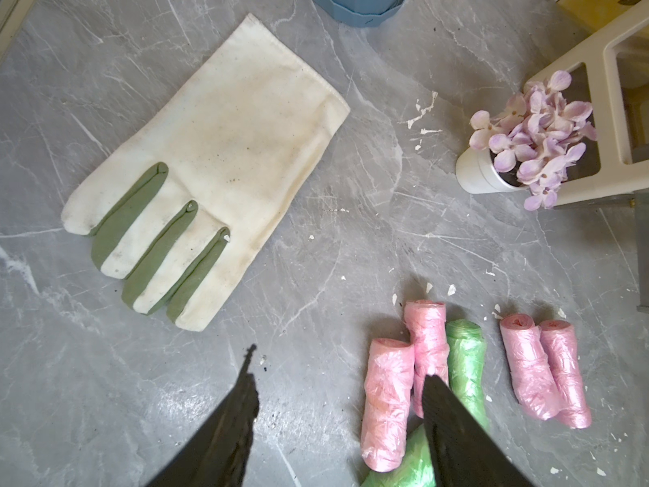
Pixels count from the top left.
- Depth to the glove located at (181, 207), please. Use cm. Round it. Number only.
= 23
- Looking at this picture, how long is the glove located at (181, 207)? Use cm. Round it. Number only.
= 25
